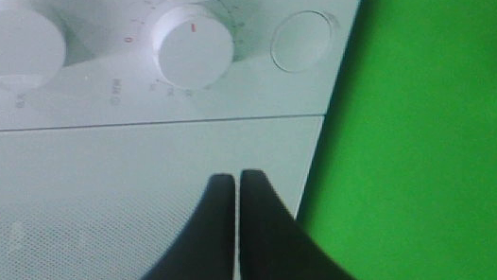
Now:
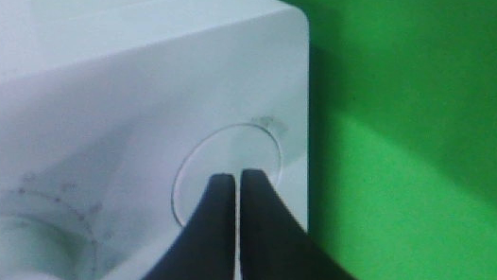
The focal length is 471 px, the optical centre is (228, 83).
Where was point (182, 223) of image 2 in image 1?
[272, 54]
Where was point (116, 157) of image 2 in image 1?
[259, 3]
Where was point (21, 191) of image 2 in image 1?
[218, 0]
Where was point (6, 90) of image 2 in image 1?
out of view
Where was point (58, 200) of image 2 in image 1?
[229, 12]
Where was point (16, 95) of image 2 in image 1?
out of view
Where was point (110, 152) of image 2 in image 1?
out of view
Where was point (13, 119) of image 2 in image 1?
out of view
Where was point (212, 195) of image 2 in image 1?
on the gripper
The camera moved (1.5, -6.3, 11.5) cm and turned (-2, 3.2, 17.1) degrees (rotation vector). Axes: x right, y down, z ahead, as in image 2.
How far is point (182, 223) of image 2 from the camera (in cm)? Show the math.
Match in image 1: (272, 54)
Lens distortion: small
Without the rotation = (272, 54) rotated by (2, -3.2, -17.1) degrees = (233, 30)
Parallax in y = 30 − 223 = -193 px
Pixels from centre = 30 − 83 = -53 px
Depth = (focal length × move down − pixels from centre × move ahead) ÷ parallax = (471 × (-6.3) − (-53) × 11.5) ÷ (-193) = (-2967.3 − (-609.5)) ÷ (-193) = -2357.8 ÷ (-193) = 12.2 cm
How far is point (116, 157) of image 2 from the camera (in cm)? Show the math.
Match in image 1: (259, 3)
Lens distortion: small
Without the rotation = (259, 3) rotated by (2, -3.2, -17.1) degrees = (206, -15)
Parallax in y = -15 − 157 = -172 px
Pixels from centre = -15 − 83 = -98 px
Depth = (focal length × move down − pixels from centre × move ahead) ÷ parallax = (471 × (-6.3) − (-98) × 11.5) ÷ (-172) = (-2967.3 − (-1127)) ÷ (-172) = -1840.3 ÷ (-172) = 10.7 cm
